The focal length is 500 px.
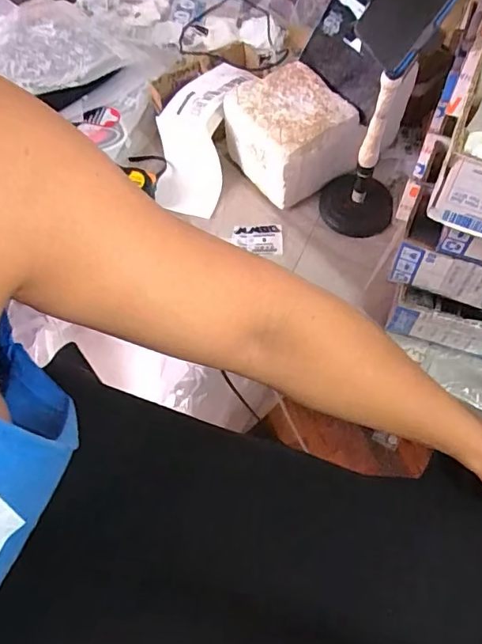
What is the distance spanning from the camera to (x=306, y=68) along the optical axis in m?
0.72

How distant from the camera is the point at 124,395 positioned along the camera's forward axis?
0.50m

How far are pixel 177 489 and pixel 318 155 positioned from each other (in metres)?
0.47

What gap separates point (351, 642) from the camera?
0.41 m

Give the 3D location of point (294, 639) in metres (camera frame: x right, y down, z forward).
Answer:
(0.049, 0.272, 0.424)

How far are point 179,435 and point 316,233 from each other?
38.0cm

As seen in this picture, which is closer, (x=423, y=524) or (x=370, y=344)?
(x=370, y=344)

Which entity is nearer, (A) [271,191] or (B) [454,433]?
(B) [454,433]

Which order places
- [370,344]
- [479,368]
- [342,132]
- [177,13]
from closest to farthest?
[370,344]
[479,368]
[342,132]
[177,13]

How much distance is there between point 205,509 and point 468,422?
246mm

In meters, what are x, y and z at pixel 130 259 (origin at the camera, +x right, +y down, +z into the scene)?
(-0.056, -0.032, 0.273)

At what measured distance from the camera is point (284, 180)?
0.68 metres

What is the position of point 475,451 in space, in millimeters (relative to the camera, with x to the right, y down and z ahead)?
(200, 109, 404)

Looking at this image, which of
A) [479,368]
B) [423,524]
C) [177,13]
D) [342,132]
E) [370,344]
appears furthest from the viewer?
[177,13]

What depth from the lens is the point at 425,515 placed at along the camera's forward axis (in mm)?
436

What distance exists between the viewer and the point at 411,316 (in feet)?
1.95

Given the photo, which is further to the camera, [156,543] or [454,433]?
[156,543]

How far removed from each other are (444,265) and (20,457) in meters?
0.44

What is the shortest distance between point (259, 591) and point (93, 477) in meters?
0.18

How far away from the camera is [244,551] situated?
17.79 inches

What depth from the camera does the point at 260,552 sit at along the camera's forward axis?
451mm

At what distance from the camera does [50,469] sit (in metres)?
0.35

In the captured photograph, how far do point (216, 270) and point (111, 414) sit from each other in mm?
231
